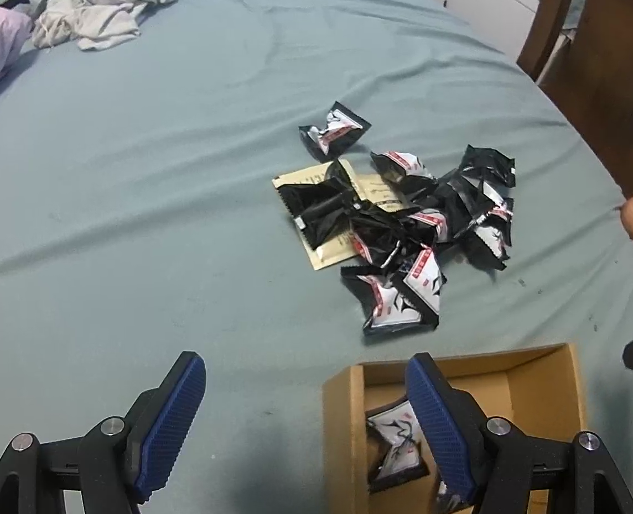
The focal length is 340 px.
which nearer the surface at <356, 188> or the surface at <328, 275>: The surface at <328, 275>.
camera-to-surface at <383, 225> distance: 25.8cm.
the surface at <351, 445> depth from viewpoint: 15.1cm.
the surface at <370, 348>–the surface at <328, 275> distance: 6.6cm.
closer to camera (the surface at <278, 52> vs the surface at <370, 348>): The surface at <370, 348>.
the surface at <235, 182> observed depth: 30.1cm.
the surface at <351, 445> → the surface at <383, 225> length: 16.4cm.
